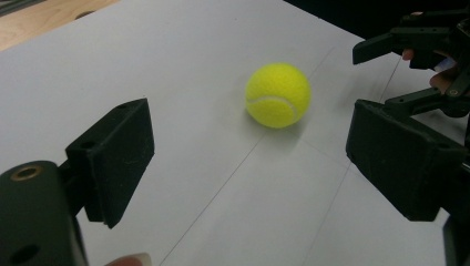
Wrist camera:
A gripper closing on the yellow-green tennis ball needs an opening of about 6.2 cm.
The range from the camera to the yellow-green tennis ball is 22.1 cm.
